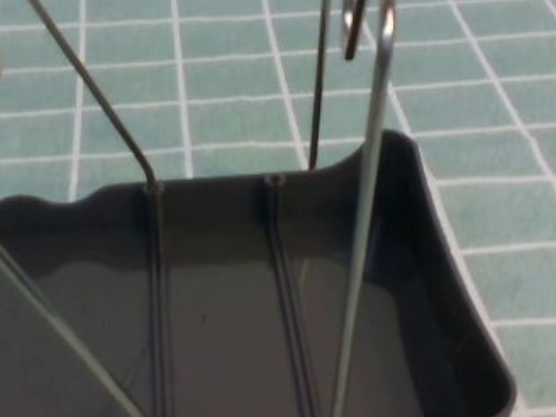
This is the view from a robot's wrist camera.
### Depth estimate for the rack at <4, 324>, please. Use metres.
0.374 m

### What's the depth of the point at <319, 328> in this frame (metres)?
0.382 m

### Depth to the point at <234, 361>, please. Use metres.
0.365 m

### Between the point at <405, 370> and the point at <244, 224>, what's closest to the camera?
the point at <405, 370>

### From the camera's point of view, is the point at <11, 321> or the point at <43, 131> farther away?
the point at <43, 131>

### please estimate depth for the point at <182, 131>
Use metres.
0.487 m

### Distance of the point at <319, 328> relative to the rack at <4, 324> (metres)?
0.117 m

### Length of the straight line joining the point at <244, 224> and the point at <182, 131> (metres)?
0.084 m

